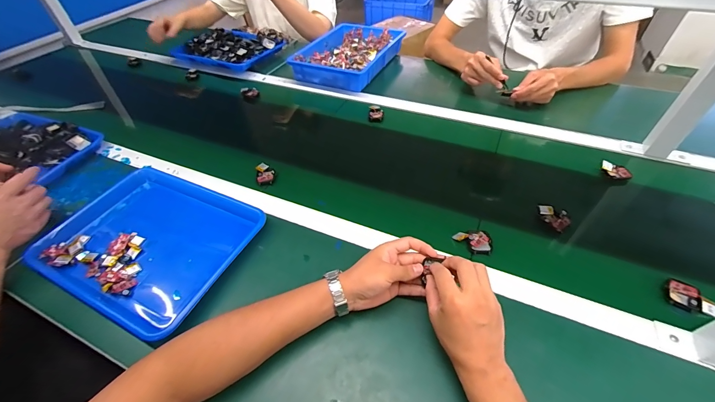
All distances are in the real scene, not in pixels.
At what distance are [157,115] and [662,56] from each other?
2875mm

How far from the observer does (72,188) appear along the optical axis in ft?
2.106

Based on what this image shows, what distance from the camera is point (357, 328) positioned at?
1.410 ft

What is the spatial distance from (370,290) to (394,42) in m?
0.823

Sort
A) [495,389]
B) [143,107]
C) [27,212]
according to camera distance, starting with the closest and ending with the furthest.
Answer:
[495,389]
[27,212]
[143,107]

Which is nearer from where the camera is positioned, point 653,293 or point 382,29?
point 653,293

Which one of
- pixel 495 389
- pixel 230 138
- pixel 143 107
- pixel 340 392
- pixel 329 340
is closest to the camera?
pixel 495 389

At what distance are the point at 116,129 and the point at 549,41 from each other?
1584 millimetres

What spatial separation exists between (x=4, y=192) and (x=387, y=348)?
2.050 ft

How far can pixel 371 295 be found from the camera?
40.9 centimetres

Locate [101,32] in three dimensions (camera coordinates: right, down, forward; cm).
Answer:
(-103.0, -67.5, 125.7)

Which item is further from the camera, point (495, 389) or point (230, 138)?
point (230, 138)

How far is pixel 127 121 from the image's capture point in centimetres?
128.9

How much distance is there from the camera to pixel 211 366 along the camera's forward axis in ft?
1.156

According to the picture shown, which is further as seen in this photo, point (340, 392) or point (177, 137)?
point (177, 137)

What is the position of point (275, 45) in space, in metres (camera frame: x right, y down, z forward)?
(-0.268, -0.507, 1.021)

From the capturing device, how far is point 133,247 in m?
0.525

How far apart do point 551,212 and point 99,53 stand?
159.7 cm

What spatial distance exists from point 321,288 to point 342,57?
2.515ft

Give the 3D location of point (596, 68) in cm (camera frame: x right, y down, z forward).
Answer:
(60.4, -33.3, 79.7)

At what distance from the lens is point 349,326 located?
432 mm

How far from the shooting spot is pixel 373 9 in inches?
99.93

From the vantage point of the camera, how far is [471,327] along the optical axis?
0.337 meters
